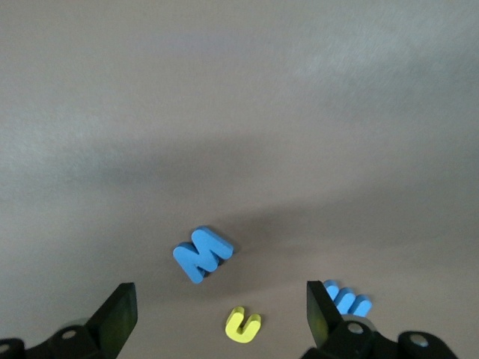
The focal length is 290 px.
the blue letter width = 1.5 inches
